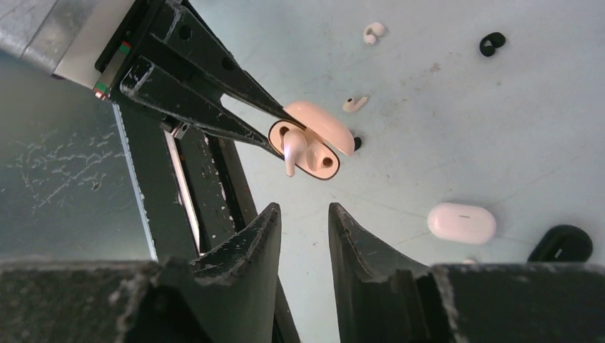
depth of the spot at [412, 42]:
37.1 centimetres.
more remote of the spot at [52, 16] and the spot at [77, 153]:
The spot at [77, 153].
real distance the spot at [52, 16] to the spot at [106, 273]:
11.5 centimetres.
